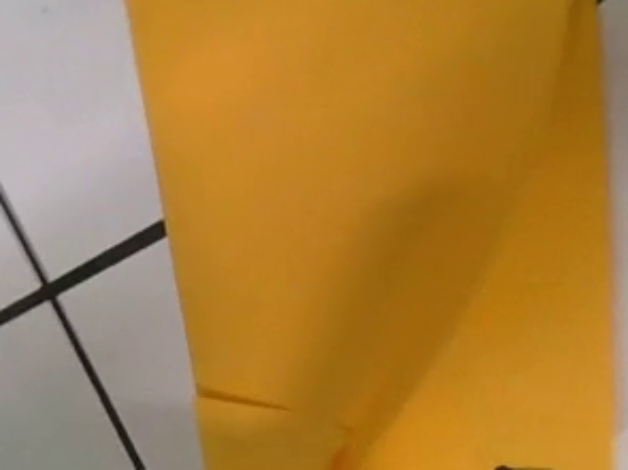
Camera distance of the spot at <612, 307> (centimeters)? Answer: 14.5 cm.
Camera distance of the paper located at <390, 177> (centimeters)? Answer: 15.7 cm.
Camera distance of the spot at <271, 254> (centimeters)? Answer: 17.6 cm.
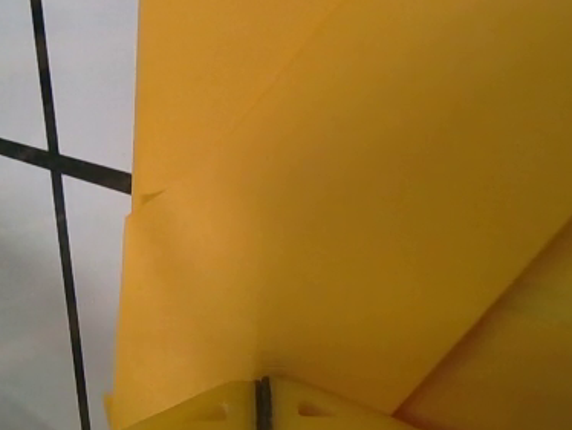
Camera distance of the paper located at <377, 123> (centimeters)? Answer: 6.8 cm.
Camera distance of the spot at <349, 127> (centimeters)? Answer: 7.0 cm.
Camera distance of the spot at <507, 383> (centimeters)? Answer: 7.0 cm.
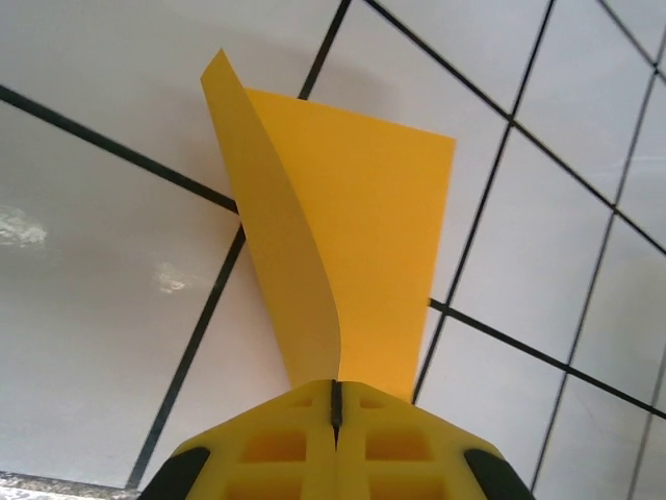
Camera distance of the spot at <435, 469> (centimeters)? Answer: 5.9 cm.
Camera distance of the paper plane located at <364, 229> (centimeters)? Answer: 12.8 cm.
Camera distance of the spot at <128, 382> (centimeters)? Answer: 13.1 cm.
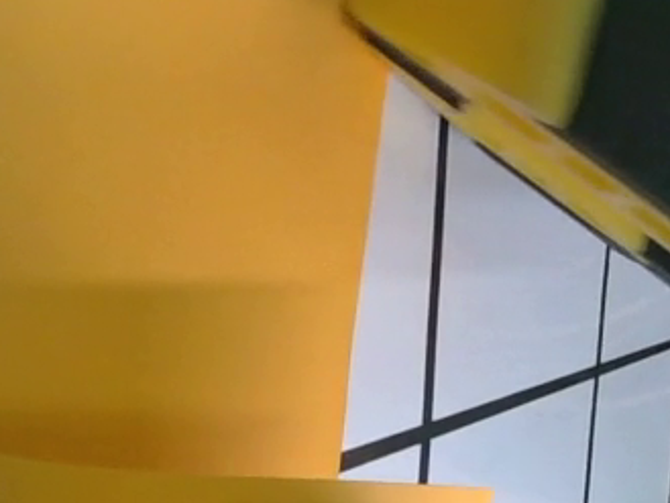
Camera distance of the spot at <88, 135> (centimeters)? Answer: 10.3 cm.
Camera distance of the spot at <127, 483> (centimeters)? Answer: 8.8 cm.
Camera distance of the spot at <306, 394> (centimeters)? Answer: 13.9 cm.
